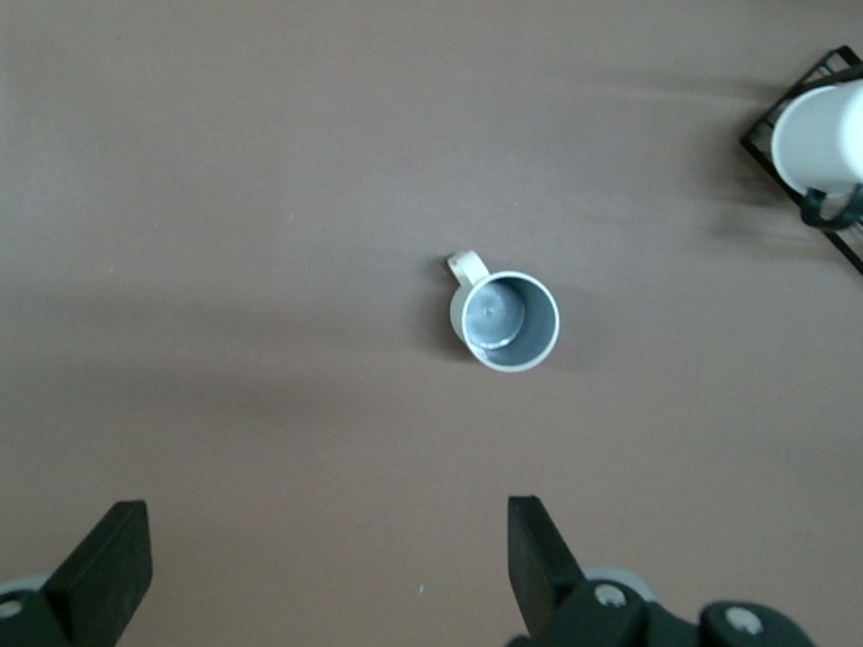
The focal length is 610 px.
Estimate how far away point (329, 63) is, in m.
0.583
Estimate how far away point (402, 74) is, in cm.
58.4
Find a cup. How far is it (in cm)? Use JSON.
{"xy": [819, 145], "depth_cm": 47.8}
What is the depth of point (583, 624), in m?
0.097
